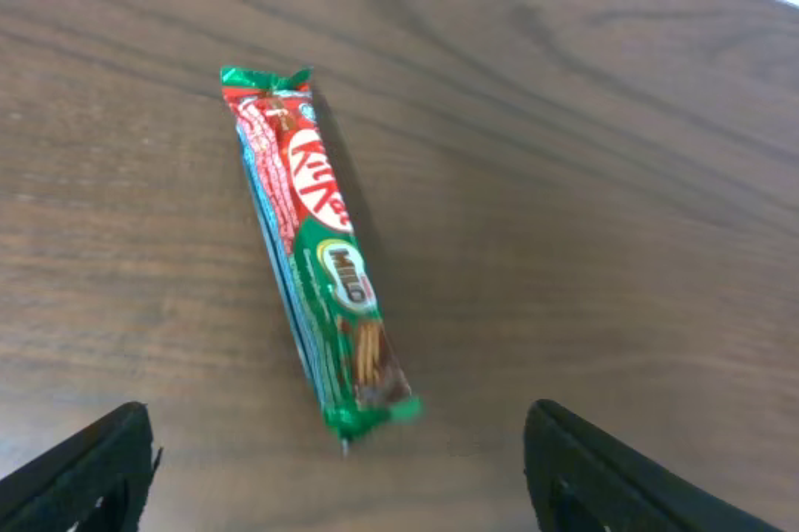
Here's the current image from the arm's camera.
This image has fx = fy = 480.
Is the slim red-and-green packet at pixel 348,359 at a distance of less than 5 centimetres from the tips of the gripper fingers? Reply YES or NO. NO
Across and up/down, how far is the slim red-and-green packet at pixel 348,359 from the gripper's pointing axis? right by 0.5 centimetres / down by 2.6 centimetres
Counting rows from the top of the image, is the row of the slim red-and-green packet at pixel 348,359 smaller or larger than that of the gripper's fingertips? smaller
